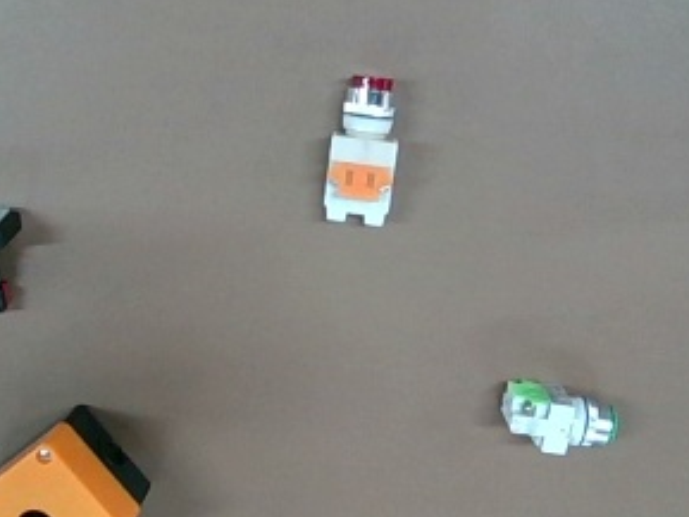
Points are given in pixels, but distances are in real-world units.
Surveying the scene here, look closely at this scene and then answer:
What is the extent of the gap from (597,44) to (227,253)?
24.5cm

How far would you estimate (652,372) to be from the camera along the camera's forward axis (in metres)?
0.56

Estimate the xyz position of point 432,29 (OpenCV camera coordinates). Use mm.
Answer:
(50, -130, 518)

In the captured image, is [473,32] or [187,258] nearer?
[473,32]

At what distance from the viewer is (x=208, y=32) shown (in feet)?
1.72

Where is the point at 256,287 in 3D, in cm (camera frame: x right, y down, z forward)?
(-5.3, 1.7, 55.5)

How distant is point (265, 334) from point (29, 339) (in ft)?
0.48

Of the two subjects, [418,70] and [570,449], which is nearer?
[418,70]

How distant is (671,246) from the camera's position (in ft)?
1.77

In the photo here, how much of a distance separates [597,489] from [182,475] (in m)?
0.26

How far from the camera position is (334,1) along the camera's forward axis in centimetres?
51.7

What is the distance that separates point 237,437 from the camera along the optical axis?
1.893 ft

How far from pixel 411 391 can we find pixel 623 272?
0.14 meters

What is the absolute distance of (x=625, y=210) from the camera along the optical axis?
1.763 feet

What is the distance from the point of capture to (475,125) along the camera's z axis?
1.738ft

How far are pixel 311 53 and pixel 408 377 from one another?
202 mm

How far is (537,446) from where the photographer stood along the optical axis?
57.1 cm

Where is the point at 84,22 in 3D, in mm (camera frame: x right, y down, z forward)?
(-149, -135, 524)

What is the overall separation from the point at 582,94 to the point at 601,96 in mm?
11

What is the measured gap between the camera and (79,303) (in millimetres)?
561

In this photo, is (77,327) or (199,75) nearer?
(199,75)
